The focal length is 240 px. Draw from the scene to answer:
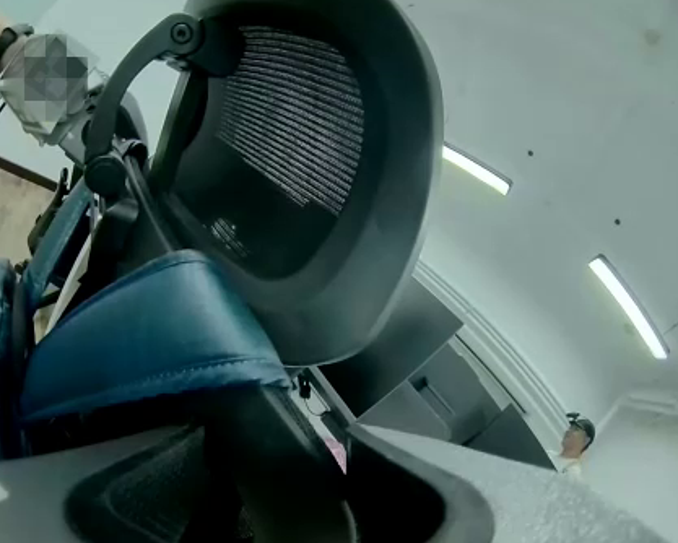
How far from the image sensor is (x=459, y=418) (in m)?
0.73

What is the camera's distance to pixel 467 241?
3.35 m

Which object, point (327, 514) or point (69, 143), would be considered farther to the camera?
point (69, 143)

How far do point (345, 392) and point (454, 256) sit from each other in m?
3.31

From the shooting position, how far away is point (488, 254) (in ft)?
10.47

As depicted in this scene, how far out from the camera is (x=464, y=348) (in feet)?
9.26

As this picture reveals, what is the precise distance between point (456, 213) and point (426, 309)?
3.24 metres

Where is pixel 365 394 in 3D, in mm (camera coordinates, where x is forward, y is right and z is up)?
(474, 62, -248)

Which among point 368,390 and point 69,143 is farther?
point 368,390

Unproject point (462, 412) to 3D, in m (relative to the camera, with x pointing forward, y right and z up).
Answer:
(0.738, 0.435, -0.447)

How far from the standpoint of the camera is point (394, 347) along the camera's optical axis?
50.9 centimetres

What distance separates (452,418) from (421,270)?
2.83 meters

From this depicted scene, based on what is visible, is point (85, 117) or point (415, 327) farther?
point (415, 327)

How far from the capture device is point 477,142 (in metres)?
2.53

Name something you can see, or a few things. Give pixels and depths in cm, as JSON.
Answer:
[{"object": "dark armrest", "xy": [275, 485], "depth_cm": 6.8}]

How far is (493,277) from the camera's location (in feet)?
10.19

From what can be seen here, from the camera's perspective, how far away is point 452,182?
121.37 inches

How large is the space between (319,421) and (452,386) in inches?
18.15
